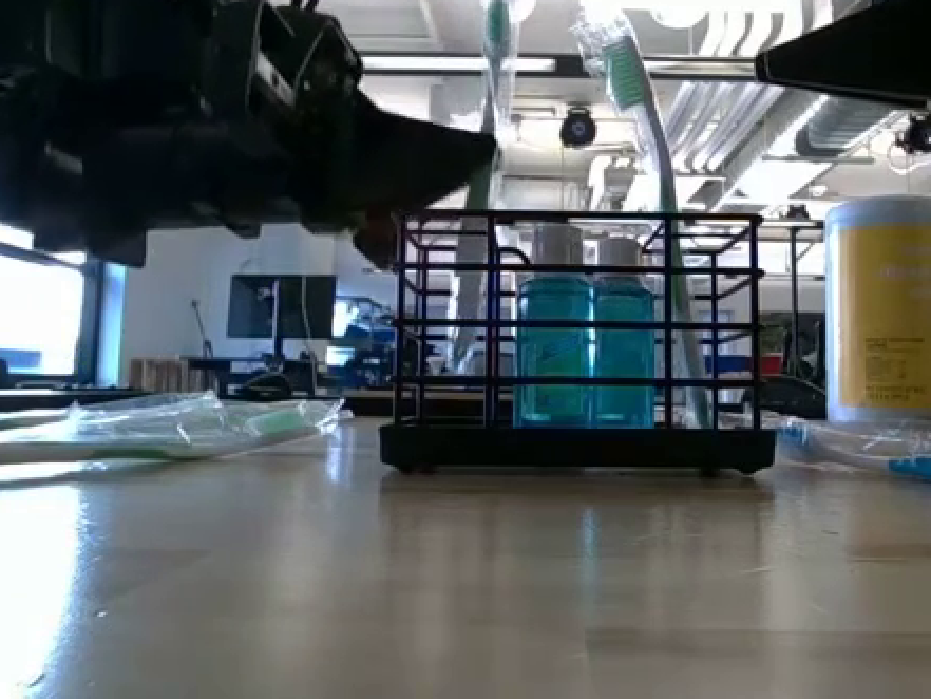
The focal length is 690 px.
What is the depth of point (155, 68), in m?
0.34
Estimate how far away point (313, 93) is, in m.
0.32
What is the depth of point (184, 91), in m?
0.36
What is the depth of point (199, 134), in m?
0.33
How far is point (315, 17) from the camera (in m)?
0.34
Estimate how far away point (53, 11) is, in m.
0.37
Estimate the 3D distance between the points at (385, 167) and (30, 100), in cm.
17.6
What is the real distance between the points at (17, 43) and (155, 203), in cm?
11.5
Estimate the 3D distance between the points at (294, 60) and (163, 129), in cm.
7.3
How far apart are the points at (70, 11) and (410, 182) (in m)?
0.23
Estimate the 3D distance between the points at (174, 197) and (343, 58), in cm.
11.6
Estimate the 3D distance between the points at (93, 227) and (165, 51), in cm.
9.6
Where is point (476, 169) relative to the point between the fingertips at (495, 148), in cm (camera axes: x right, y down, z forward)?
-1.0, 1.0, 0.3
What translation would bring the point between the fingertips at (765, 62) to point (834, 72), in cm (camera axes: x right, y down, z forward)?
2.0, 1.1, -1.9
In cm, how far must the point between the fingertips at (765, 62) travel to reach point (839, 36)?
3.0
